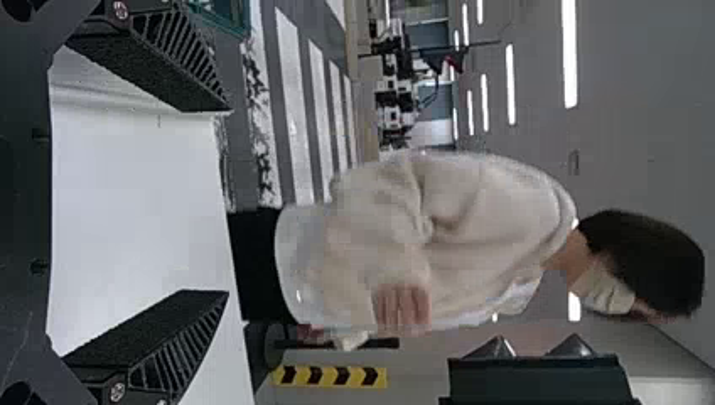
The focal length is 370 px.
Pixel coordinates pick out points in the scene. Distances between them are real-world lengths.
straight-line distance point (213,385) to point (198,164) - 0.36 m
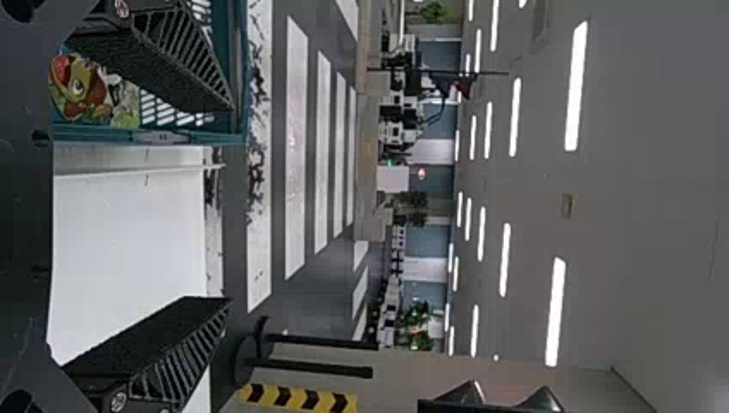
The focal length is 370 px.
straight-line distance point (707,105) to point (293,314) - 3.40 m
